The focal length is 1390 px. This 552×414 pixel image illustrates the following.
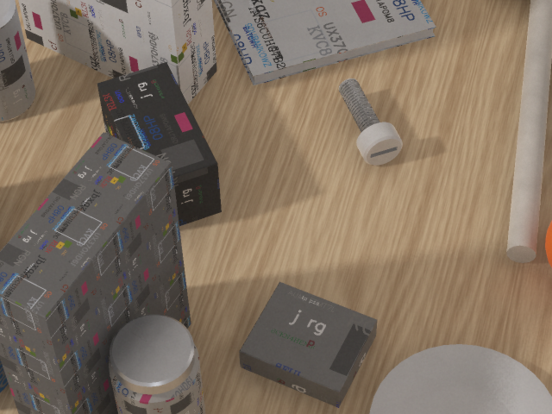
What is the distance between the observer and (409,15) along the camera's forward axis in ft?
4.45

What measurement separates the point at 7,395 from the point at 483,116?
505 millimetres

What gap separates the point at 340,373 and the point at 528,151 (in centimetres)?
28.5

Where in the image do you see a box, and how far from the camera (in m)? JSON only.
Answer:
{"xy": [308, 344], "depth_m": 1.115}

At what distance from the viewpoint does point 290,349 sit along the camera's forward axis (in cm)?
111.2

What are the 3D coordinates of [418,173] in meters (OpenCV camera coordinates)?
(0.129, -0.030, 1.253)

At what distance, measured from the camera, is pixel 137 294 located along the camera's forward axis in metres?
1.03

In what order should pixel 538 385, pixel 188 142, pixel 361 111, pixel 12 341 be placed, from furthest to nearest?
pixel 361 111, pixel 188 142, pixel 538 385, pixel 12 341

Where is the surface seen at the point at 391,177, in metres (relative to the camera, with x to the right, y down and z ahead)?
(0.104, -0.027, 1.252)

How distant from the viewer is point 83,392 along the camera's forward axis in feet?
3.34

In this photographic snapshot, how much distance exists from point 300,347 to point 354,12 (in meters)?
0.40

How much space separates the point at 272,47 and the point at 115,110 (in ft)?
0.64

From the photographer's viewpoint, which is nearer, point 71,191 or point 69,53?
point 71,191

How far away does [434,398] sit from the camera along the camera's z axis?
43.64 inches

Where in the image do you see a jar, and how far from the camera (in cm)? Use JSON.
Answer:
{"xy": [155, 367], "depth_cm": 98.9}

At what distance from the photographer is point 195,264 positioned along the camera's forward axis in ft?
3.93

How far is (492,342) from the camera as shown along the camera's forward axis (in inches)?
45.03

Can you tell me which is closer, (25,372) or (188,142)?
(25,372)

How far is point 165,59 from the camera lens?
1.26 m
